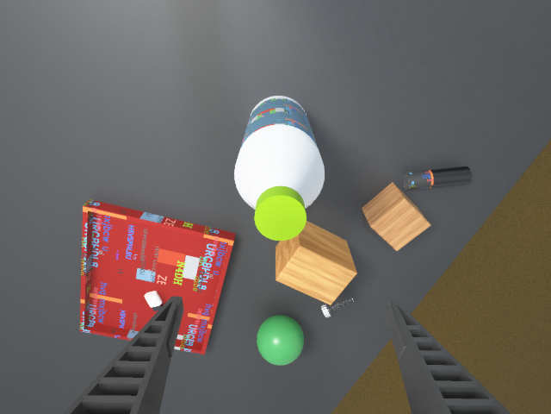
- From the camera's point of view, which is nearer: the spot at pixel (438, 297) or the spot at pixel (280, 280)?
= spot at pixel (280, 280)
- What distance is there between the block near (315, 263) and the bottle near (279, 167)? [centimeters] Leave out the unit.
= 19.2
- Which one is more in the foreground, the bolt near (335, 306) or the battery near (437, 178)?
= battery
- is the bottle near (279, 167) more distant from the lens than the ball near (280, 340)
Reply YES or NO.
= NO
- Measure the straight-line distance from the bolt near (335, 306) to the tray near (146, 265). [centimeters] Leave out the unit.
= 26.7
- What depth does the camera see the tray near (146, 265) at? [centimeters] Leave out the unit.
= 47.3
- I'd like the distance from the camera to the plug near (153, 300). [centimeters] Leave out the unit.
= 48.8
